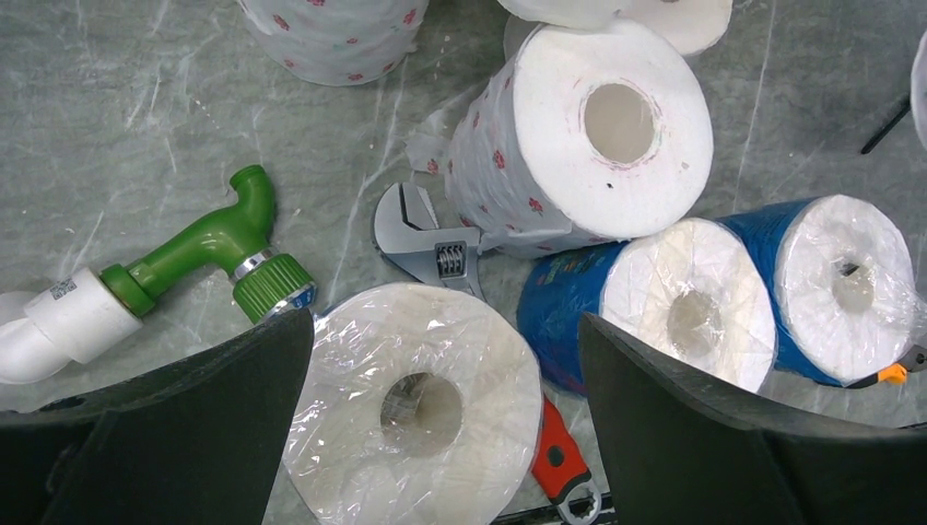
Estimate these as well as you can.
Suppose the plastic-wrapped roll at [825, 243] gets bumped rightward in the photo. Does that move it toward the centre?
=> no
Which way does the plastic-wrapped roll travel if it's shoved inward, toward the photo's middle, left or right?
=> left
